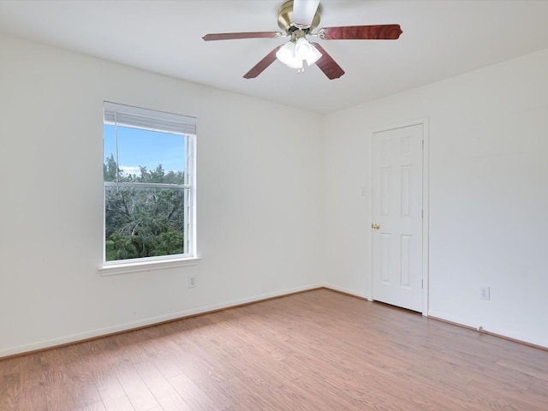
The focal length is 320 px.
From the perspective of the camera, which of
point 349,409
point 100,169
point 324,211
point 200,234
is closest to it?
point 349,409

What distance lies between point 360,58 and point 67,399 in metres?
3.33

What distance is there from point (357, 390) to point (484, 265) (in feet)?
6.03

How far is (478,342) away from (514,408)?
967 mm

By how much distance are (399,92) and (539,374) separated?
290 centimetres

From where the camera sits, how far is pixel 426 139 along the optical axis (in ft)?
11.2

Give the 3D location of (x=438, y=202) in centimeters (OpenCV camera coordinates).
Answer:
(173, -3, 333)

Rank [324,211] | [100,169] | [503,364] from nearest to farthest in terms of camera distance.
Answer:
1. [503,364]
2. [100,169]
3. [324,211]

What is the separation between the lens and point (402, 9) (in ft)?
6.89

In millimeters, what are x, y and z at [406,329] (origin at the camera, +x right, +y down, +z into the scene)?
(1278, 1196, 3061)

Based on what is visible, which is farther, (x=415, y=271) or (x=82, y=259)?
(x=415, y=271)

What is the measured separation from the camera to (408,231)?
142 inches

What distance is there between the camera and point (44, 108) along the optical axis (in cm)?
259

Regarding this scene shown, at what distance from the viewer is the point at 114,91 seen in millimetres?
2924

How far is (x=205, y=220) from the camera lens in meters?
3.49

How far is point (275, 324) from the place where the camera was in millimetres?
3186

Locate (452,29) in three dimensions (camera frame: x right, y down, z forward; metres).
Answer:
(1.30, -1.28, 2.31)

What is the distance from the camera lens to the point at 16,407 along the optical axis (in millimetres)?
1870

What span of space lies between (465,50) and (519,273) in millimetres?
1971

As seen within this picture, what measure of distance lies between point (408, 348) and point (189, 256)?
2288 mm

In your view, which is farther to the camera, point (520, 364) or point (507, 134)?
point (507, 134)

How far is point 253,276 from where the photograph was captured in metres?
3.89
